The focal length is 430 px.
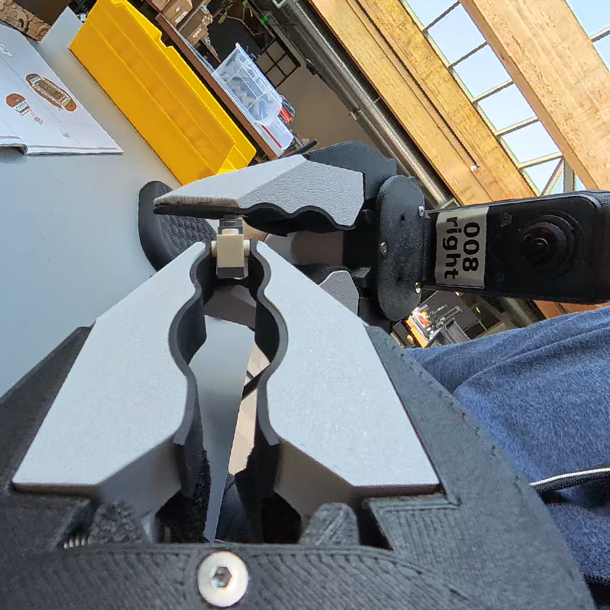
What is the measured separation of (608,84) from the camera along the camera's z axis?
14.163 feet

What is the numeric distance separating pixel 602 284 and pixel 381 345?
0.132m

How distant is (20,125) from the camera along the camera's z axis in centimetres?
30.7

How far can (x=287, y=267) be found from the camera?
117 mm

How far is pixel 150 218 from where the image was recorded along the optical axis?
1.284 feet

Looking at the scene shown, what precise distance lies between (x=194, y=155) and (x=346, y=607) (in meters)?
0.616

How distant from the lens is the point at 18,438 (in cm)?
6.5

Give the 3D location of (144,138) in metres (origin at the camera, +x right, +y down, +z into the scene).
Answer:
(-0.239, -0.248, 0.584)

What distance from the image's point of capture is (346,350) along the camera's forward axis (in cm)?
9.2

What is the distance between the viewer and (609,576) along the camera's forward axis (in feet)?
0.710

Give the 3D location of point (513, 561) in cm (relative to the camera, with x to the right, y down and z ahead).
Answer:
(2.6, 3.3, 6.2)

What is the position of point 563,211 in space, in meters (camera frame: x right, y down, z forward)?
(0.101, -0.039, 0.189)

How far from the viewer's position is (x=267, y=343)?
10.7 centimetres

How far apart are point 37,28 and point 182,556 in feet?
2.005

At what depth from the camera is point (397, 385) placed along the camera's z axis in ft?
0.280
